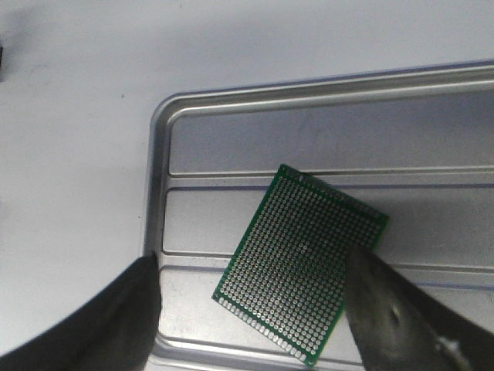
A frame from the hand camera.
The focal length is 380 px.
Q1. Is the silver tray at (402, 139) on the left or right of the gripper as seen in the photo?
A1. Right

Q2. Could you work out how far sideways the hand needs to shift to line up with the green board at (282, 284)?
A2. Right: 16 mm

Q3. Which vertical adjustment, up or down in the camera picture, aims the jaws straight at the silver tray?
A3. Up

Q4. how far forward along the gripper's axis is the green board relative to the finger tips
A4. 64 mm

Q5. Distance of the silver tray from the lens?
A5. 188 mm

